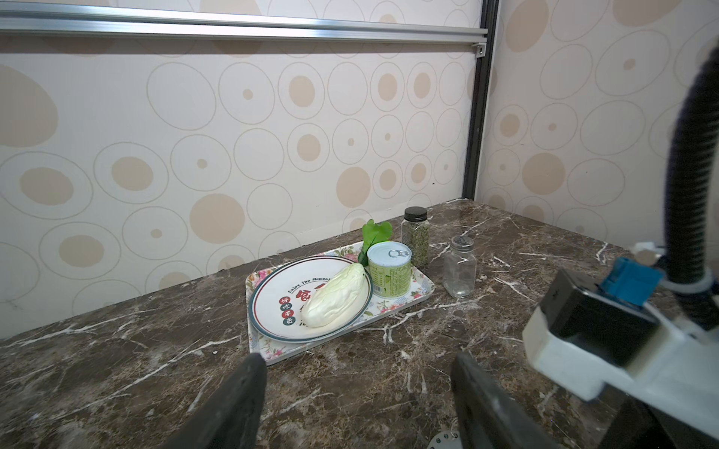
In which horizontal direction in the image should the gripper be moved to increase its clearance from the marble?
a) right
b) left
a)
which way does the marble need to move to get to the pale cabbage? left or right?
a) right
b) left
a)
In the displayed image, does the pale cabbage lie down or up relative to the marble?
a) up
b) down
a)
